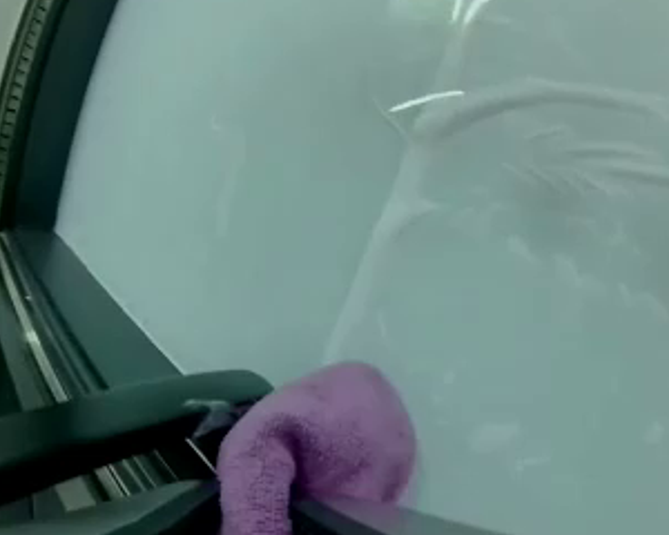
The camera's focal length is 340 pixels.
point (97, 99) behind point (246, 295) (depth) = 12 centimeters.
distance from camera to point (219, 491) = 8 centimeters.
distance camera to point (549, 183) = 12 centimeters.
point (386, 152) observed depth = 15 centimeters.
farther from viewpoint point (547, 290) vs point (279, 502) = Point (547, 290).
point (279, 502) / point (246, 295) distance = 12 centimeters.
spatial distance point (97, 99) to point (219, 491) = 41 centimeters.
